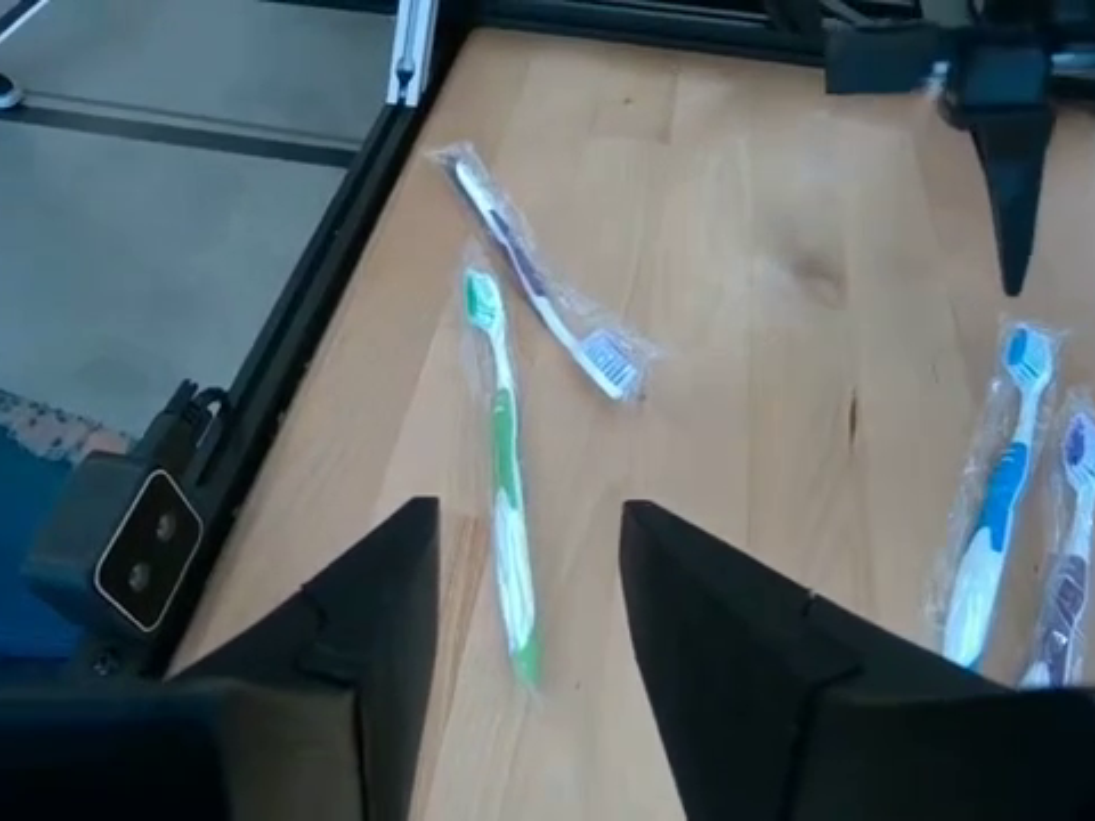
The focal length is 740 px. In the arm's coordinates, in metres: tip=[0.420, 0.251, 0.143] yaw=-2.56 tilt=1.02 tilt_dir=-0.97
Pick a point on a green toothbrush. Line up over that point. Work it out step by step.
Green toothbrush: pixel (503, 493)
Going straight down, the gripper lands at: (518, 769)
Error right in the picture ≈ -0.002 m
Error up in the picture ≈ 0.095 m
Picture right, in the arm's axes = (cos(yaw), sin(yaw)) = (cos(-2.56), sin(-2.56)) = (-0.836, -0.549)
Picture up, in the arm's axes = (-sin(yaw), cos(yaw)) = (0.549, -0.836)
Move = error right · picture right + error up · picture up = -0.002 · (-0.836, -0.549) + 0.095 · (0.549, -0.836) = (0.054, -0.078) m
Target = tip + move = (0.420, 0.251) + (0.054, -0.078) = (0.474, 0.173) m
Distance to move = √(0.054² + (-0.078)²) = 0.095 m
Lined up to begin with (within 0.02 m)? 0.095 ≥ 0.02, so no
